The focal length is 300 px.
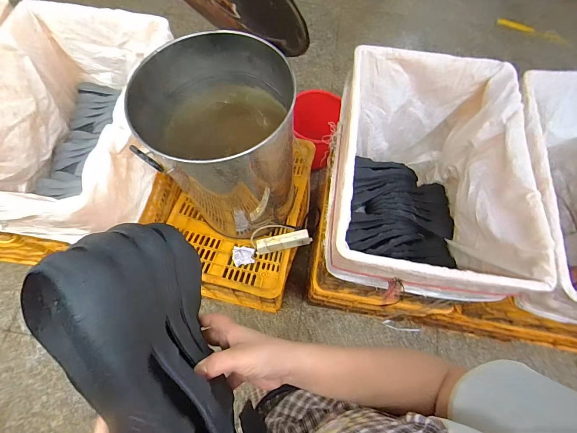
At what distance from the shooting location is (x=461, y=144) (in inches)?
37.36

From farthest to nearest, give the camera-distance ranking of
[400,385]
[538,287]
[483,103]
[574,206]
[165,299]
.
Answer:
[574,206]
[483,103]
[538,287]
[400,385]
[165,299]

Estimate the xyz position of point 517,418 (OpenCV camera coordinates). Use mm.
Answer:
(174, 153, 228)

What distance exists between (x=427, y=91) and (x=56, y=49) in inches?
49.94

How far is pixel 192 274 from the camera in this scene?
0.38 meters

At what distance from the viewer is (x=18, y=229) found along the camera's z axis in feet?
2.58

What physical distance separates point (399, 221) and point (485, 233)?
0.23 meters

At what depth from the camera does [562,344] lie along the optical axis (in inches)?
49.31

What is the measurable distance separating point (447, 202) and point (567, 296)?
0.49 m

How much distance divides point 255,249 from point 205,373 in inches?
29.98

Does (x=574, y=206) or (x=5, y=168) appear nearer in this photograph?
(x=5, y=168)

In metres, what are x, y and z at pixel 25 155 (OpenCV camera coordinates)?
(-0.832, -0.193, 0.953)

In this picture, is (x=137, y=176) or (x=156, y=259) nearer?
(x=156, y=259)

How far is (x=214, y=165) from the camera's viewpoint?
0.65 metres

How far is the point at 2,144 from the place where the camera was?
88.7 cm

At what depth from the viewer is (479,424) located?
9.72 inches

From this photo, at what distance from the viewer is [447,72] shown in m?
0.90

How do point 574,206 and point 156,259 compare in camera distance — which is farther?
point 574,206

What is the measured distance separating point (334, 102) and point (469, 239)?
74.3 centimetres

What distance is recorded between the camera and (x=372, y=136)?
1078 mm

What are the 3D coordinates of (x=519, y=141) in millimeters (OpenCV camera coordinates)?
(594, -192, 774)

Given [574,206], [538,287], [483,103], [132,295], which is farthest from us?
[574,206]

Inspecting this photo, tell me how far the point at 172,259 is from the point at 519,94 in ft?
3.32
